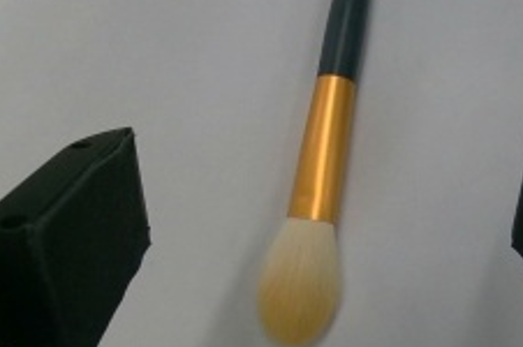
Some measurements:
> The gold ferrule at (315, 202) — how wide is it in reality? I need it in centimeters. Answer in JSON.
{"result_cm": 1.4}
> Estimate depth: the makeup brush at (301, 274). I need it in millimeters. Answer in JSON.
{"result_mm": 143}
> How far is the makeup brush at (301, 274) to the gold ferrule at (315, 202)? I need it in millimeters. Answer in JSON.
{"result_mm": 23}
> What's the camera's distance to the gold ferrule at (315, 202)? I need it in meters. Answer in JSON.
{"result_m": 0.152}
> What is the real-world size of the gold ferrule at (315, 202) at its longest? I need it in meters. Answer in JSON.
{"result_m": 0.045}
